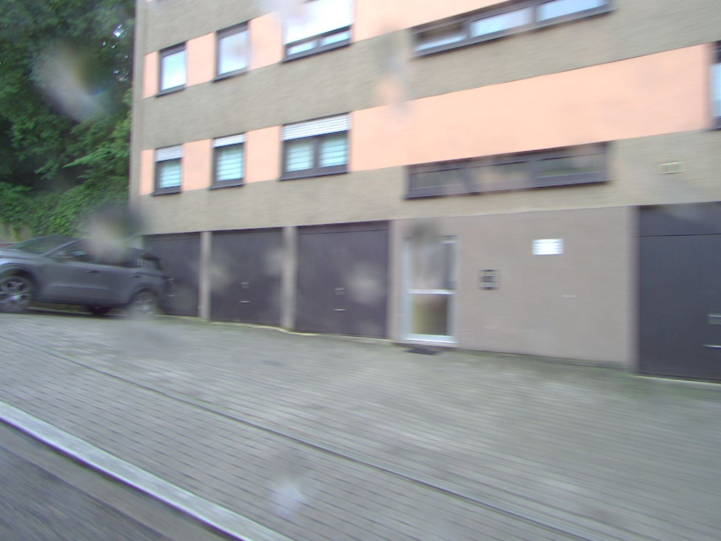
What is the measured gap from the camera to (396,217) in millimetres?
8935

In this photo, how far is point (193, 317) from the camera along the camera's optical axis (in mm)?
11827

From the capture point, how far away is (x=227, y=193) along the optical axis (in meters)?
11.3

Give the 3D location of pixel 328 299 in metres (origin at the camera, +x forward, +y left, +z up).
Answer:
(9.76, 0.69, -0.62)

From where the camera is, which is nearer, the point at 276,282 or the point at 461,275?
the point at 461,275

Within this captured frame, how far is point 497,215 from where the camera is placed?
26.0 ft

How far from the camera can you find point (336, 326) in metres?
9.59

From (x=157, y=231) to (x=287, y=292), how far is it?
4.83 m

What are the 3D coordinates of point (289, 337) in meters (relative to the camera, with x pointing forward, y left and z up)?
(9.64, 1.51, -1.39)

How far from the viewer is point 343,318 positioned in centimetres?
948

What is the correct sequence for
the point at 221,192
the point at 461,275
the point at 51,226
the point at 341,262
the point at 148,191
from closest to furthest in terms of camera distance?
the point at 461,275, the point at 341,262, the point at 221,192, the point at 148,191, the point at 51,226

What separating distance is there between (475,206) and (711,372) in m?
4.43

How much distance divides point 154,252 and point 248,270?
3523mm

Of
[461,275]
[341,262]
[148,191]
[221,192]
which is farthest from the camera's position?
[148,191]

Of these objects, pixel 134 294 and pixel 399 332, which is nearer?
pixel 399 332

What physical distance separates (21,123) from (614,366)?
20.5 metres

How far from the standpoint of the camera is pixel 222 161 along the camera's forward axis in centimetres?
1174

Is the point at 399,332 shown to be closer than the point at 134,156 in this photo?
Yes

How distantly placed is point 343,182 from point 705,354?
7.11 metres

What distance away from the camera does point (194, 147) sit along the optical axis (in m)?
12.1

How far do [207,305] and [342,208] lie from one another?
4.54 m

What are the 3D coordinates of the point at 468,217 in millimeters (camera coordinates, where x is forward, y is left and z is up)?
(8184, -2007, 945)

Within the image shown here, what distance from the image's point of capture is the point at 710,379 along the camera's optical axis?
626 centimetres
